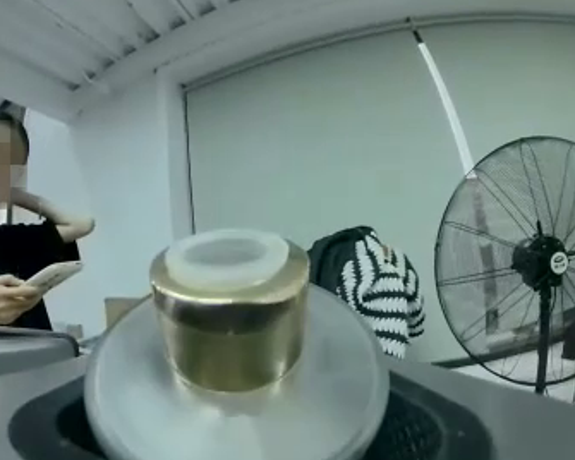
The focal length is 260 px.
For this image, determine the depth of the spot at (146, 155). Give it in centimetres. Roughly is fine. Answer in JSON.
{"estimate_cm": 153}

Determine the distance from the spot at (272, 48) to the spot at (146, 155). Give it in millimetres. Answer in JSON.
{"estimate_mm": 1138}

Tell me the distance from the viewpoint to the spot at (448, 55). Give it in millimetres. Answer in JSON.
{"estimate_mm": 1346}

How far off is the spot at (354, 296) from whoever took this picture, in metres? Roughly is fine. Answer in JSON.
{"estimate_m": 0.77}

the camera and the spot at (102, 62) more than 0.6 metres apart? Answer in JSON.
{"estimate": true}

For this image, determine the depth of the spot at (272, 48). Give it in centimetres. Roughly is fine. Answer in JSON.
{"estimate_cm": 155}

